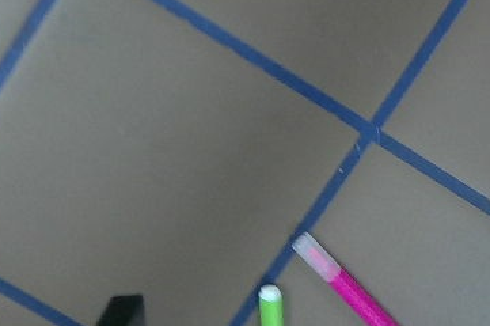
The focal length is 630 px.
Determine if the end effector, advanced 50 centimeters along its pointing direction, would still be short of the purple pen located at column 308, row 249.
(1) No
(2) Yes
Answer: (1)
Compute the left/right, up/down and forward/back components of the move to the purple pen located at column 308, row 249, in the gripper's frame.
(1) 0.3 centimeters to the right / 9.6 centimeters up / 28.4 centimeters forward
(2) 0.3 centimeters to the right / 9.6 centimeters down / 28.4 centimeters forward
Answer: (2)
